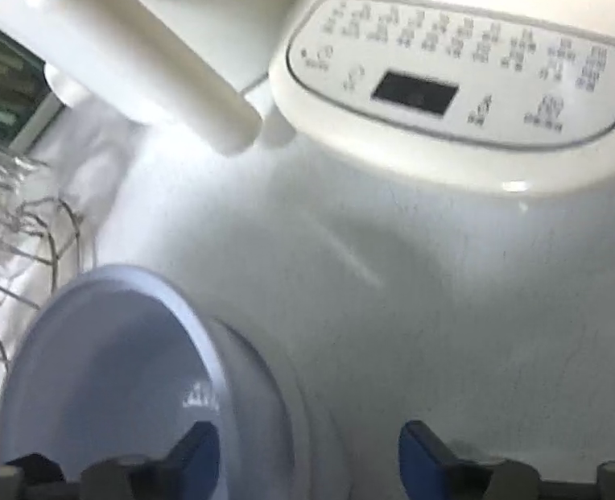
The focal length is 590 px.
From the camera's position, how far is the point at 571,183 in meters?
0.156

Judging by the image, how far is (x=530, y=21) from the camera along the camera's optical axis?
0.181 meters

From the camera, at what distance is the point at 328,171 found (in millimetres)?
248

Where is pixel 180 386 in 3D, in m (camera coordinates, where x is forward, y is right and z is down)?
(0.178, -0.039, 0.042)

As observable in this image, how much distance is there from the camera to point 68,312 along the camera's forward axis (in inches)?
6.36

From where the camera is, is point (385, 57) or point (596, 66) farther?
point (385, 57)

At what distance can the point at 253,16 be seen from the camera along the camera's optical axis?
25.8cm

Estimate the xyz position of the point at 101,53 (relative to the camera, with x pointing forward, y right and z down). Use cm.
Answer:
(19.4, -7.2, -7.0)

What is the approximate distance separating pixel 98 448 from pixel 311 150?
152 mm

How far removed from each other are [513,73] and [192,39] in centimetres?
14.5

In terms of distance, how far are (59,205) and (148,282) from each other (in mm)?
223

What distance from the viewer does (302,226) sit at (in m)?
0.242

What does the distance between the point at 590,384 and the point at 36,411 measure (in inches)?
6.65

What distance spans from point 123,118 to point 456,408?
0.883 ft

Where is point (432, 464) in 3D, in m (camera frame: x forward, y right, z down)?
(0.099, 0.022, 0.038)

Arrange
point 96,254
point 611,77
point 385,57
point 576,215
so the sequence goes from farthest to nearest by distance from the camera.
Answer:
point 96,254 → point 385,57 → point 576,215 → point 611,77

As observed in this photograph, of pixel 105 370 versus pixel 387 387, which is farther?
pixel 387 387

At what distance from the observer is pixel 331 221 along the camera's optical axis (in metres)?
0.236

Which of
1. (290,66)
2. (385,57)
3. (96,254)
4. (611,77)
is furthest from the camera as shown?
(96,254)

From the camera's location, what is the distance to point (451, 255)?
203 millimetres

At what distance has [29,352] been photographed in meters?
0.163

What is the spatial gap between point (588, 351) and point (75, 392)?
6.25 inches

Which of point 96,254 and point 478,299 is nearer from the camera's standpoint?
point 478,299
